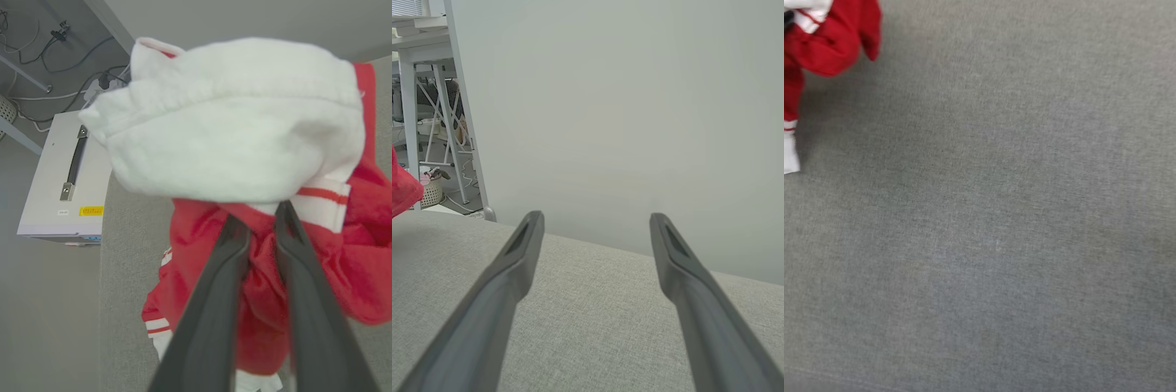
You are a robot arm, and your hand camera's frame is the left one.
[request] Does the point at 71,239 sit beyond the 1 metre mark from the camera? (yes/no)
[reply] no
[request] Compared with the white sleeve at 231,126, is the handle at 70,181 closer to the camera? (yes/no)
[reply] no
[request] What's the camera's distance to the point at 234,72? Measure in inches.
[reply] Its depth is about 3.0 inches.
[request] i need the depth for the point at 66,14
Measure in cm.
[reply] It's about 131.5 centimetres away.
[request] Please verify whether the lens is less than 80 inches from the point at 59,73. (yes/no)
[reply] yes
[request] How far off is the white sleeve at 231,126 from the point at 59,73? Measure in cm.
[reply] My estimate is 130.1 centimetres.
